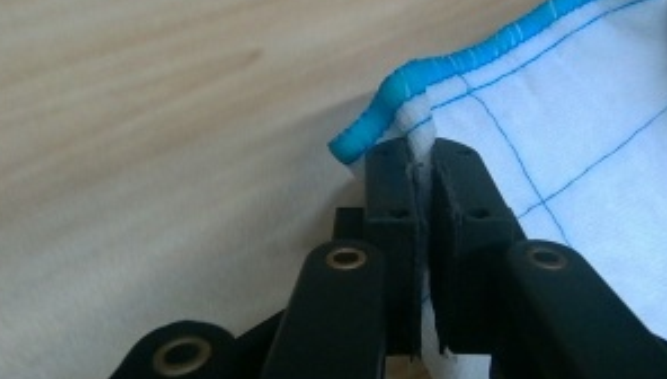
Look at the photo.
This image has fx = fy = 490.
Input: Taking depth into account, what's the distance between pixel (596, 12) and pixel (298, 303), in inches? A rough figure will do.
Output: Approximately 5 inches.
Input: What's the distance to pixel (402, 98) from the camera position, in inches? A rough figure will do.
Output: Estimated at 4 inches.
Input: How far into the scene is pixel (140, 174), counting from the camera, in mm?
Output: The depth is 132 millimeters.
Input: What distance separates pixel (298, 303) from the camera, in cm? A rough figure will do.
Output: Approximately 6 centimeters.
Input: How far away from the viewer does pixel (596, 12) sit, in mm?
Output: The camera is 135 millimeters from pixel (596, 12).
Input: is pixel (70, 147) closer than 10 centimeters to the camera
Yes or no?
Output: No.
